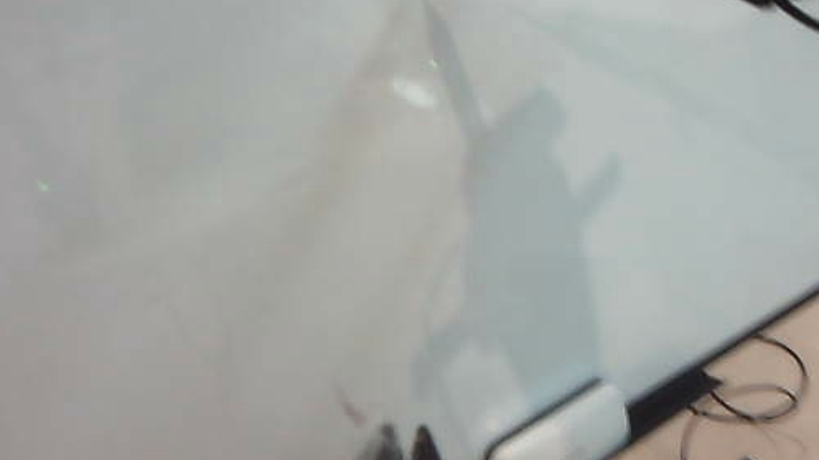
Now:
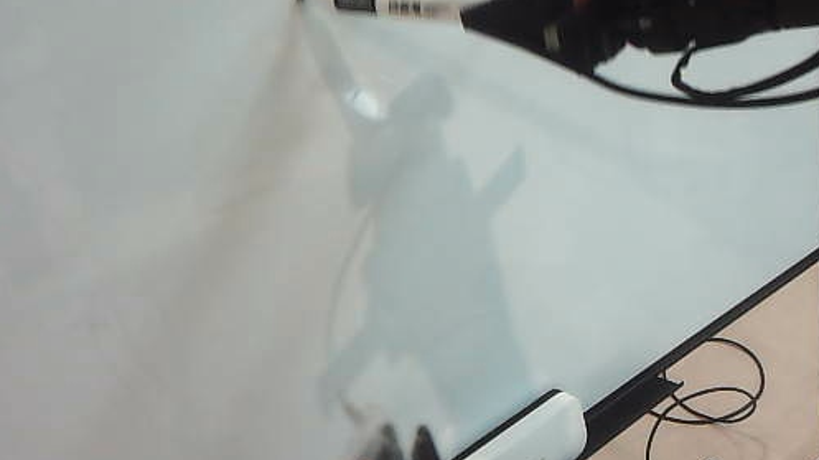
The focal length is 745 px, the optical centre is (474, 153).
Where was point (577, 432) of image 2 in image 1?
[617, 422]
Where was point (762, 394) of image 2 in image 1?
[803, 395]
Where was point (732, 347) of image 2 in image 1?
[774, 347]
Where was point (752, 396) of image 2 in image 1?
[793, 396]
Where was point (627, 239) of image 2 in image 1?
[675, 231]
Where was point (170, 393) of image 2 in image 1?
[221, 362]
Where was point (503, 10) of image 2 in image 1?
moved
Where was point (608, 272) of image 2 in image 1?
[656, 264]
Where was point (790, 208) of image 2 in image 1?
out of view
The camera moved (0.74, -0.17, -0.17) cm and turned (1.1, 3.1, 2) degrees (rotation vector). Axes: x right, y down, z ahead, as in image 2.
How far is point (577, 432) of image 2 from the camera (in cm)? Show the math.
Same point in image 1: (617, 422)
Lens distortion: small
Without the rotation = (617, 422) rotated by (-1.1, -3.1, -2) degrees = (586, 431)
Disparity in x = 586 - 577 = 9 px, too small to triangulate
Depth by eye ≈ 65.5 cm
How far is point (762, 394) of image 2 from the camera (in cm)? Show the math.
Same point in image 1: (803, 395)
Lens distortion: small
Without the rotation = (803, 395) rotated by (-1.1, -3.1, -2) degrees = (766, 395)
Disparity in x = 766 - 762 = 4 px, too small to triangulate
Depth by eye ≈ 158.2 cm
